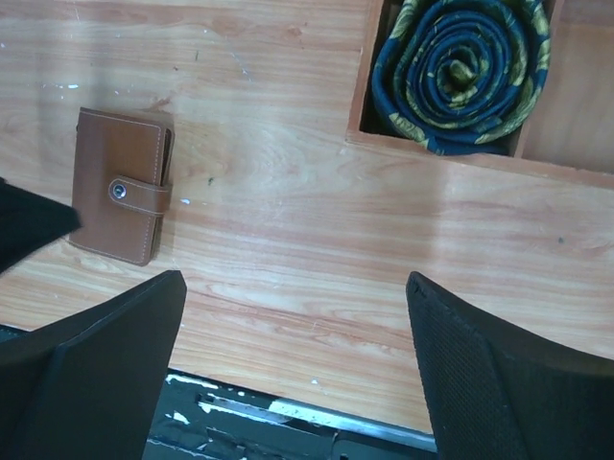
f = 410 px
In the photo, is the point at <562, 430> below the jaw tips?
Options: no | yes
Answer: yes
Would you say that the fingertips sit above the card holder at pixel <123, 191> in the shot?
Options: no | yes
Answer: no
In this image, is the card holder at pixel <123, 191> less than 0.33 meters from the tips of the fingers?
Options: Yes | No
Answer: Yes
